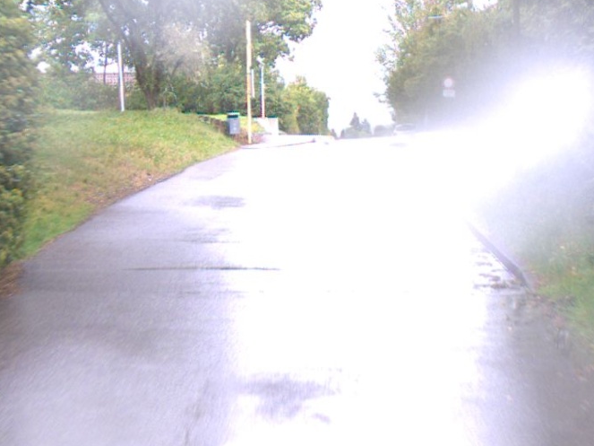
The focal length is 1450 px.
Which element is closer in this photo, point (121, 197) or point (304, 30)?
point (121, 197)

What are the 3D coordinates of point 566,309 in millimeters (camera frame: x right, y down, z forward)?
(1987, 600, 10725)

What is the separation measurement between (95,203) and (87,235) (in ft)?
15.3

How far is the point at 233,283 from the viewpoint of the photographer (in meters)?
12.1

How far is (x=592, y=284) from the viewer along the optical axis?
1099 cm

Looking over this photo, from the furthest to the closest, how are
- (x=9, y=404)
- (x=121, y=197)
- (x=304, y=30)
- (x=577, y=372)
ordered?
1. (x=304, y=30)
2. (x=121, y=197)
3. (x=577, y=372)
4. (x=9, y=404)

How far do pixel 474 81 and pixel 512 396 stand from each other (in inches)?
2544

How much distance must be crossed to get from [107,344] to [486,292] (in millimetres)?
3811

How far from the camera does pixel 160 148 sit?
3095 centimetres

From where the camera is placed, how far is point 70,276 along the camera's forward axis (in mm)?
12547

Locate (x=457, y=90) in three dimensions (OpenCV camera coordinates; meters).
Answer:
(7.64, -5.99, 68.46)

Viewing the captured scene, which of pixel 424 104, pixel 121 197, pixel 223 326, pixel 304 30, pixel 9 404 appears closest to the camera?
pixel 9 404

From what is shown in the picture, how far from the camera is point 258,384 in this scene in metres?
7.82

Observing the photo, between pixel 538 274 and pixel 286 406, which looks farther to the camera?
pixel 538 274

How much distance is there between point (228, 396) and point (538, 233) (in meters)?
7.71

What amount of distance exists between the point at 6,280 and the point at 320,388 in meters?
5.12

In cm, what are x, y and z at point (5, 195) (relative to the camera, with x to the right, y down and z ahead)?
(-237, -22, 1180)

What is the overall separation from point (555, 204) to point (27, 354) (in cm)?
921

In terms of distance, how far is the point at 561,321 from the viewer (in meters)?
10.4

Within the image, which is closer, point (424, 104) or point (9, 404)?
point (9, 404)

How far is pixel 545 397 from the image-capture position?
7658mm

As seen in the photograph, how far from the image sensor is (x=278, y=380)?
7985mm

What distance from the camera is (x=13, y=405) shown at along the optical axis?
23.9ft
